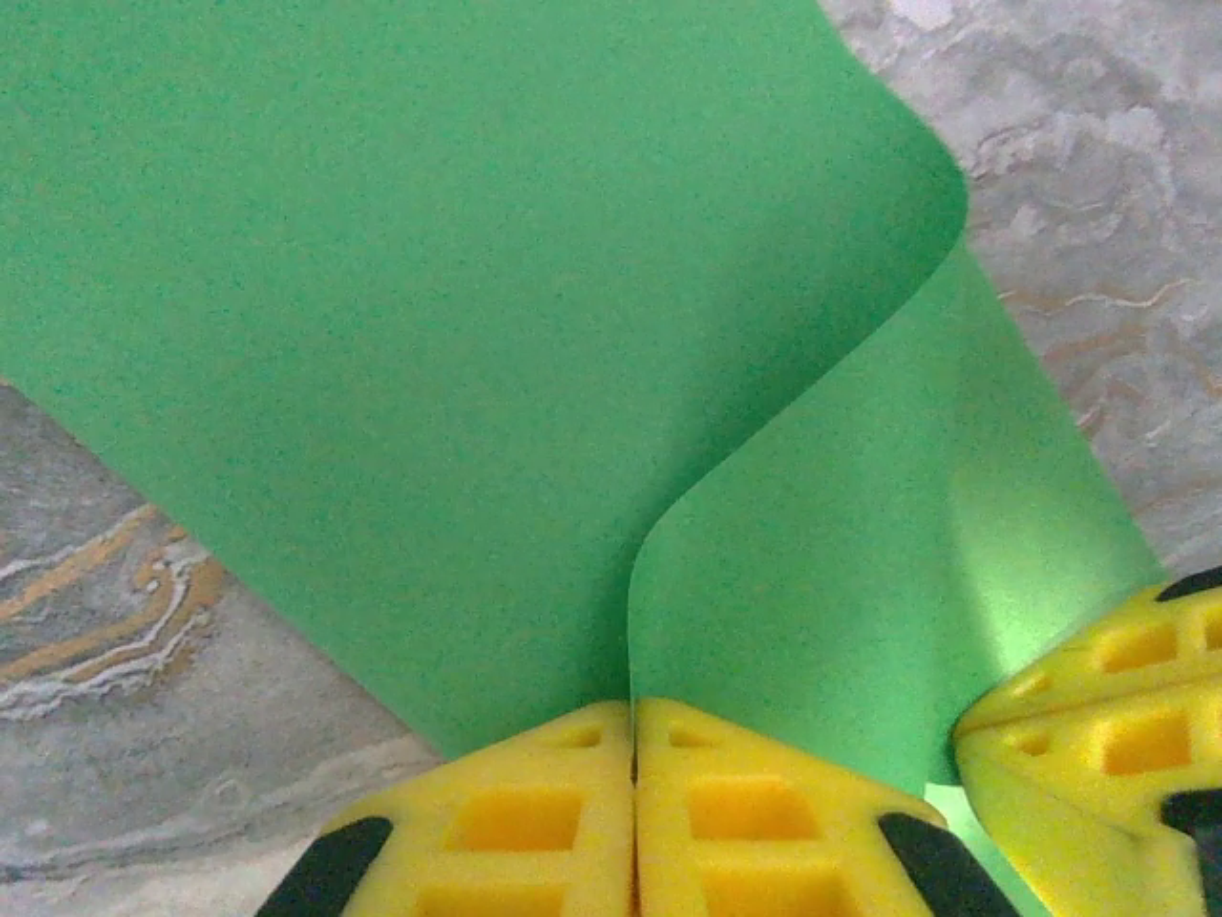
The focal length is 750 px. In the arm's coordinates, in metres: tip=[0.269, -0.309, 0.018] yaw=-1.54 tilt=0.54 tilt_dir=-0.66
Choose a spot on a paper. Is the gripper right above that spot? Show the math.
Paper: at (478, 325)
Where the gripper would land: (631, 741)
Gap right in the picture: about -0.018 m
Gap up in the picture: about 0.051 m
Picture right, in the arm's axes = (cos(yaw), sin(yaw)) = (cos(-1.54), sin(-1.54)) = (0.031, -1.000)
Picture up, in the arm's axes = (-sin(yaw), cos(yaw)) = (1.000, 0.031)
Move = gap right * picture right + gap up * picture up = -0.018 * (0.031, -1.000) + 0.051 * (1.000, 0.031) = (0.050, 0.020) m
Target = tip + move = (0.269, -0.309) + (0.050, 0.020) = (0.319, -0.289) m
Length of the move = sqrt(0.050^2 + 0.020^2) = 0.054 m
Lined up (within 0.02 m)? 0.054 >= 0.02, so no
